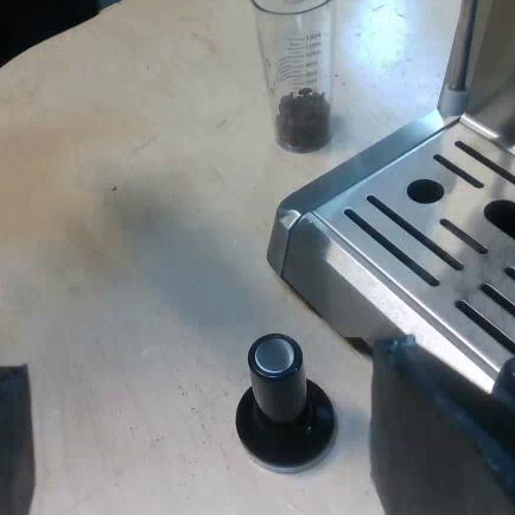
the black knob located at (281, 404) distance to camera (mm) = 340
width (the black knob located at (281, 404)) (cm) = 4.8
